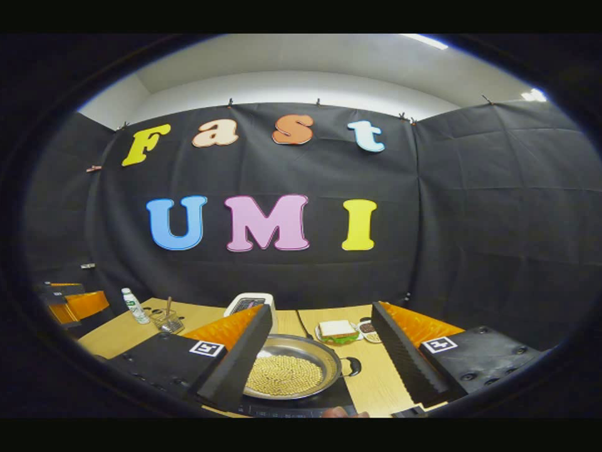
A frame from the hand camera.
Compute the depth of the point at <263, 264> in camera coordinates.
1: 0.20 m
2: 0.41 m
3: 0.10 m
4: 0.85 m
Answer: 4: 0.85 m
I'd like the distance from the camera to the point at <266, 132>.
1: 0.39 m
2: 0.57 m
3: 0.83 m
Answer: 3: 0.83 m
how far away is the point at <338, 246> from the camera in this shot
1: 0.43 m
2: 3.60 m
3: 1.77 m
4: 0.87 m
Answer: 4: 0.87 m
